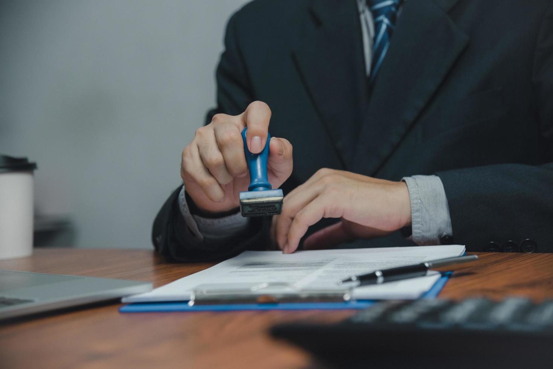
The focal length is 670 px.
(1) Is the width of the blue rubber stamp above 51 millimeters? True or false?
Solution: False
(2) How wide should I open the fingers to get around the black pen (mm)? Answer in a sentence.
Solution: The breadth of the black pen is about 11 millimeters.
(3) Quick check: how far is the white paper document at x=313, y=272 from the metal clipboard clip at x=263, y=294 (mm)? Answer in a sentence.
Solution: The actual distance between the white paper document at x=313, y=272 and the metal clipboard clip at x=263, y=294 is close to 101 millimeters.
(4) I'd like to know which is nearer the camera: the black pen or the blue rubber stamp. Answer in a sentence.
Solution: In the comparison between the black pen and the blue rubber stamp, the closer to the camera is the black pen.
